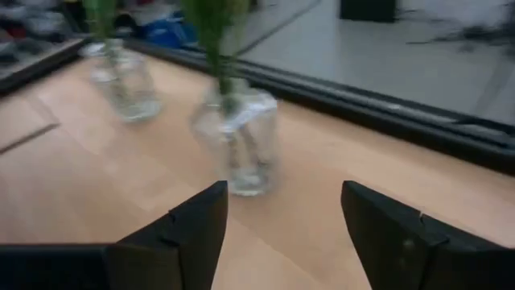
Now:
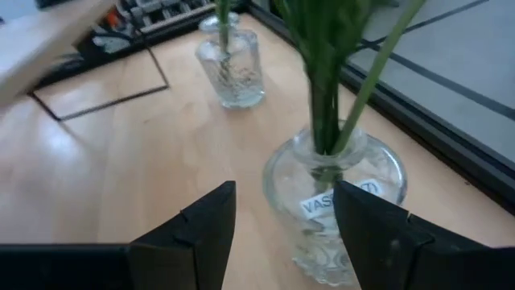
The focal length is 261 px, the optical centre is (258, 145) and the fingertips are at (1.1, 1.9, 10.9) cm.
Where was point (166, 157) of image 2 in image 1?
[86, 176]
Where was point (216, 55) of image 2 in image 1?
[109, 77]
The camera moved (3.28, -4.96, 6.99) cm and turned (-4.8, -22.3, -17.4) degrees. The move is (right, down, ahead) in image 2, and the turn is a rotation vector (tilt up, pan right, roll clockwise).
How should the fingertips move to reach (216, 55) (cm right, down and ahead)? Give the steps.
In image 1: (109, 77)
Lens distortion: small
With the camera's turn undone = (109, 77) rotated by (4.8, 22.3, 17.4) degrees = (247, 39)
Shift in x = 247 - 216 = 31 px
Pixels from centre = 247 - 258 = -11 px
Depth = (focal length · move right - pixels from centre · move ahead) / shift = (261 · 3.28 - (-11) · 6.99) / 31 = (856.08 - (-76.89)) / 31 = 932.97 / 31 = 30.1 cm
Right of the camera = (x - centre x) · depth / focal length = (216 - 258) · 30.1 / 261 = -4.8 cm
Down from the camera = (y - centre y) · depth / focal length = (55 - 145) · 30.1 / 261 = -10.4 cm
Offset = (right, down, depth) - fingertips = (-4.8, -10.4, 30.1) - (1.1, 1.9, 10.9) = (-5.9, -12.3, 19.2) cm
Would the fingertips close on that exact spot? no
